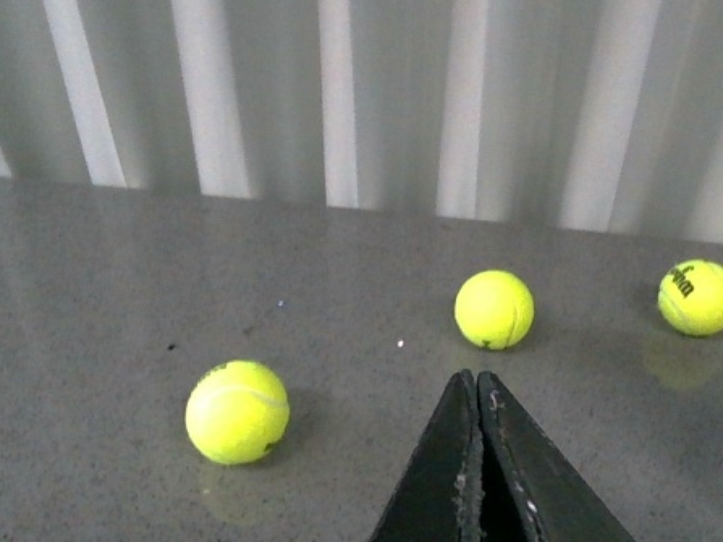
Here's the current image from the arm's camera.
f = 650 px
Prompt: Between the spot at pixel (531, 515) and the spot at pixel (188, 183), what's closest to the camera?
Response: spot at pixel (531, 515)

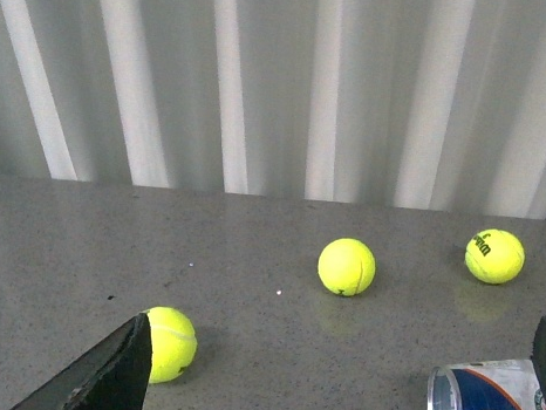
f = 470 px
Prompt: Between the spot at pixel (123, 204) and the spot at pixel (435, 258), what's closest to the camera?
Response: spot at pixel (435, 258)

